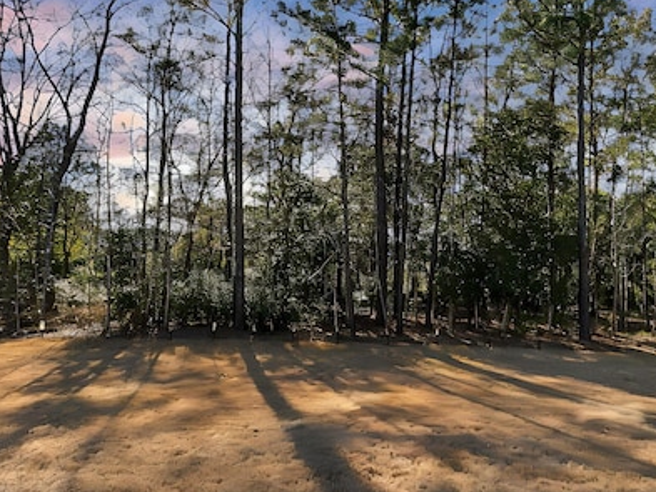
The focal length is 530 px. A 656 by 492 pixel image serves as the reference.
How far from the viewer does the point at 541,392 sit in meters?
7.44

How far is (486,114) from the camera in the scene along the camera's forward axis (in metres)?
16.5

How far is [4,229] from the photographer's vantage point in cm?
1589

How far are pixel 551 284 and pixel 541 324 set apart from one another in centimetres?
253

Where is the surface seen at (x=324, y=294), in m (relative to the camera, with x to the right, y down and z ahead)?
(-0.05, 1.47, 15.86)

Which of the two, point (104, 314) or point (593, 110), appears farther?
point (593, 110)

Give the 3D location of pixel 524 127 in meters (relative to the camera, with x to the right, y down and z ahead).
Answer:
(5.96, -3.55, 15.71)

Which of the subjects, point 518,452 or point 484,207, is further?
point 484,207

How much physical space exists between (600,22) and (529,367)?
10.4 metres

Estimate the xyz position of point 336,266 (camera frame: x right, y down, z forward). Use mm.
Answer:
(293, 606, 15404)

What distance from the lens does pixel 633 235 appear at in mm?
19195

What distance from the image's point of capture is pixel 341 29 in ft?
48.6

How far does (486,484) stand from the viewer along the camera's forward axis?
3595 mm

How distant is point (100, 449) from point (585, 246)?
511 inches

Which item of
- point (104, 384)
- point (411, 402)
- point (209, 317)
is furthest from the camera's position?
point (209, 317)

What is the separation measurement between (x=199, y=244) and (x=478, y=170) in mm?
13173

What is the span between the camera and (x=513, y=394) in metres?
7.31

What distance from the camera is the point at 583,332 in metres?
14.1

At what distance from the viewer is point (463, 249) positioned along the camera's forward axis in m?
15.4

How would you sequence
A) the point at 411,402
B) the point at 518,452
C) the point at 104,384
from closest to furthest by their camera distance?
the point at 518,452, the point at 411,402, the point at 104,384

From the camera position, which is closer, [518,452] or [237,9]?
[518,452]

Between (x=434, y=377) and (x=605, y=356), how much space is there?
19.1ft

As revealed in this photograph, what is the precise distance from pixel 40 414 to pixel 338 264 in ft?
34.2
